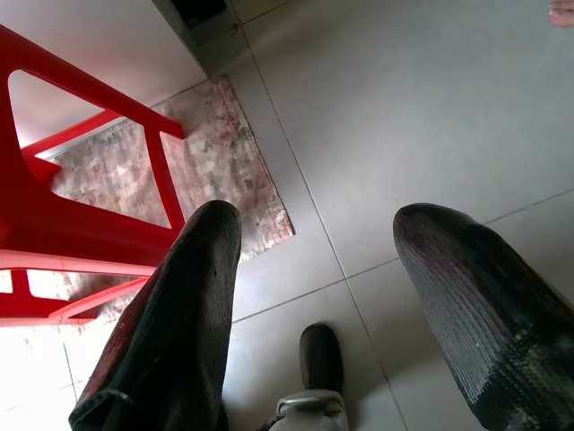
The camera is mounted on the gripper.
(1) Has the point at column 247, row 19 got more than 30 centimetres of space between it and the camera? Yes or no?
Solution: Yes
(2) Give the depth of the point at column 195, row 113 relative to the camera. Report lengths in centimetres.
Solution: Roughly 75.4 centimetres
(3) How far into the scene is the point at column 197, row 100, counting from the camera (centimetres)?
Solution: Roughly 75.8 centimetres
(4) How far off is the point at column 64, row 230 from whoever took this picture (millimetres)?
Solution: Roughly 375 millimetres
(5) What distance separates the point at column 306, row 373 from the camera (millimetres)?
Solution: Roughly 613 millimetres
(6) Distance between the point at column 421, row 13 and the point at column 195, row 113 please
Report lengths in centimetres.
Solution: Roughly 53.3 centimetres
